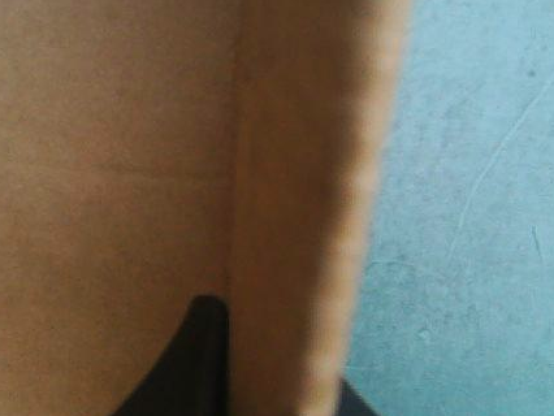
The distance from the camera to the spot at (423, 147) comes out to 20 centimeters.
Taking depth into account, the spot at (431, 372) and the spot at (369, 336) are 2 centimeters apart.
The camera depth at the spot at (380, 234) is 21 centimeters.
The distance from the spot at (334, 394) to the spot at (423, 147) is 13 centimeters.
The distance between the lens and the spot at (412, 226) is 21 centimeters.
In this photo, of the spot at (369, 336) and the spot at (334, 394), the more distant one is the spot at (369, 336).
